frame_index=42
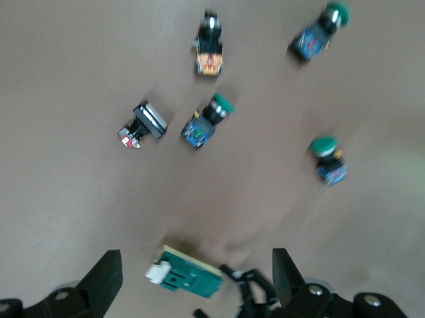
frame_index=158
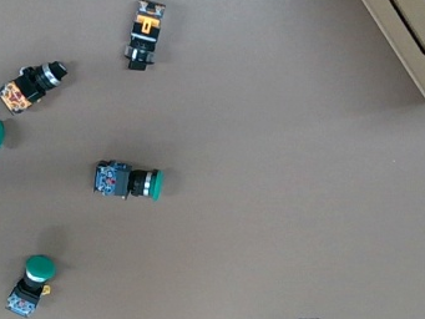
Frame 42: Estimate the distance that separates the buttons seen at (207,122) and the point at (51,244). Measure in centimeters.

31.1 cm

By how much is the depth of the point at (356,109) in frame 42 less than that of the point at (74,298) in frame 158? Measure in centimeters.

22.1 cm

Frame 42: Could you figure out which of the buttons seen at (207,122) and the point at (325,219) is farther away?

the point at (325,219)

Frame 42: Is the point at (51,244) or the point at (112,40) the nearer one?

the point at (112,40)

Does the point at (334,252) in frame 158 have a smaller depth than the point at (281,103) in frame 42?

no

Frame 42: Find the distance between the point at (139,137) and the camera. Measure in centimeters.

35.6 cm

